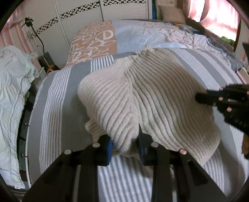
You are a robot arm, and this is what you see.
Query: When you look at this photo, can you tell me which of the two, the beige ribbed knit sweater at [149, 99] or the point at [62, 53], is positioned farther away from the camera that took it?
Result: The point at [62, 53].
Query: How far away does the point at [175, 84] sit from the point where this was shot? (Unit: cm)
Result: 14.6cm.
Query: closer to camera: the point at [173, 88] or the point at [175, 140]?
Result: The point at [175, 140].
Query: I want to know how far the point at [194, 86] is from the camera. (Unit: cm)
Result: 13.8cm.
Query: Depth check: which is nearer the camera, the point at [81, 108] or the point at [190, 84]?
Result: The point at [190, 84].
